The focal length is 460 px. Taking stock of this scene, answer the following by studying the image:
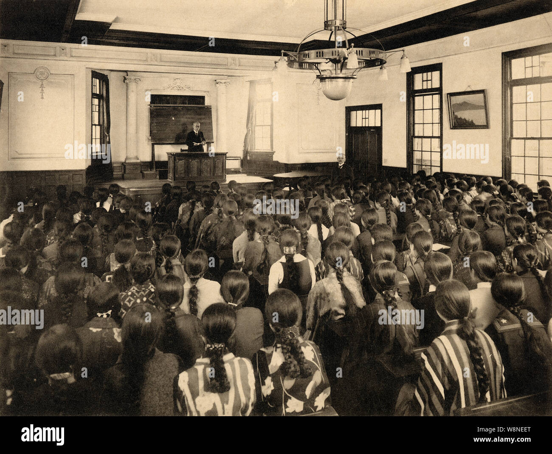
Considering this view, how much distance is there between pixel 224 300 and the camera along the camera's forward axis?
268cm

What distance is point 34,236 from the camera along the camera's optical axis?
3352 mm

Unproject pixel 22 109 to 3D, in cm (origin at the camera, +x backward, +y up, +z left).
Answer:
(-866, 221, 476)

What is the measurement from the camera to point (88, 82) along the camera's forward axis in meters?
9.69

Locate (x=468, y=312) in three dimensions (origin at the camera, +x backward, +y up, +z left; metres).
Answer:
(-2.12, -0.40, -0.89)

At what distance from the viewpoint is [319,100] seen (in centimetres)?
1105

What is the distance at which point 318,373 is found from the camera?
210cm

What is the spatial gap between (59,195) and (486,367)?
4.64 metres

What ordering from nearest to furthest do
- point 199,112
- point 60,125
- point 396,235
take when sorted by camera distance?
point 396,235 → point 60,125 → point 199,112

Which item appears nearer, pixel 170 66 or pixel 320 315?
pixel 320 315

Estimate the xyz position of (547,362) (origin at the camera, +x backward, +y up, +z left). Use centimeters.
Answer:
(-226, -66, -133)

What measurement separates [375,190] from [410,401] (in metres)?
3.96

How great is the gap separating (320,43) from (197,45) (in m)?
2.43

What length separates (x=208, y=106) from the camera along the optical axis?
12.2 m

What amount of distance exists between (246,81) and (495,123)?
23.0ft

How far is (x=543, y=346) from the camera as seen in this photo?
7.50ft

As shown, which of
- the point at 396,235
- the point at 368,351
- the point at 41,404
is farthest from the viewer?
the point at 396,235

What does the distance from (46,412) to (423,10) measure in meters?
7.26

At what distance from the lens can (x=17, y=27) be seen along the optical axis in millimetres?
7195

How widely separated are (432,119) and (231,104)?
5932 mm

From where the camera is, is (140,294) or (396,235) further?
(396,235)

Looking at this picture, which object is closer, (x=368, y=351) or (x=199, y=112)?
(x=368, y=351)

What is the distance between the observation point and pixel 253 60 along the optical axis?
995 centimetres
